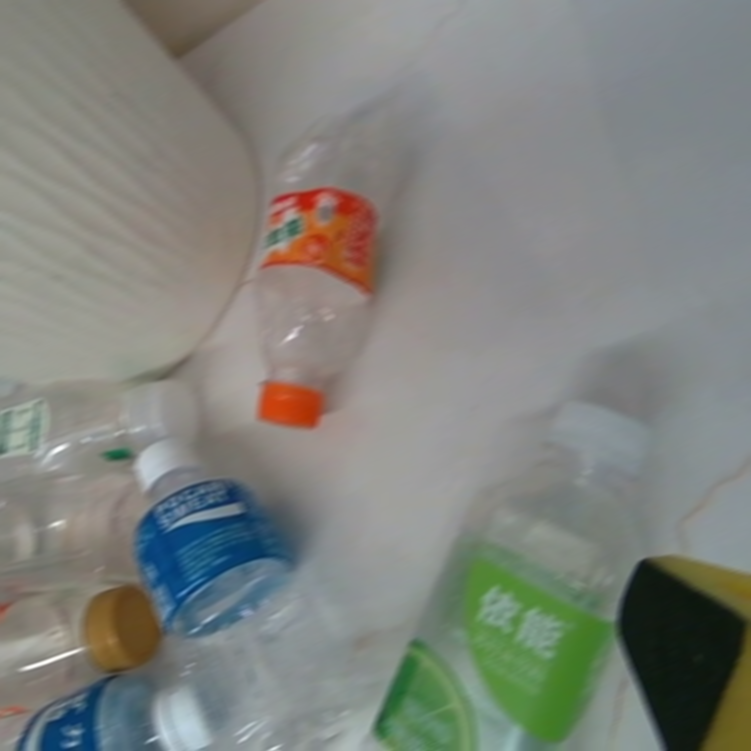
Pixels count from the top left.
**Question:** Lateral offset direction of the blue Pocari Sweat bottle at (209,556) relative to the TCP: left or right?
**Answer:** left

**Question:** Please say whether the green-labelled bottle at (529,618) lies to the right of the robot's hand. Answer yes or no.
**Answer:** yes

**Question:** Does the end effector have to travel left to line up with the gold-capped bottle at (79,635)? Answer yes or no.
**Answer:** yes

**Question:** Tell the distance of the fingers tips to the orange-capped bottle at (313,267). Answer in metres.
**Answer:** 0.224

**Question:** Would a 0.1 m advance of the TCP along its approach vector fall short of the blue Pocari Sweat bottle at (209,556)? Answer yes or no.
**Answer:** yes

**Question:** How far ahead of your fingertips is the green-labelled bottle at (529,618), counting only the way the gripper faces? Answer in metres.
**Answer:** 0.078

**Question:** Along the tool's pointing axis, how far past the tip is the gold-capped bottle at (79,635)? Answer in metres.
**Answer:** 0.161

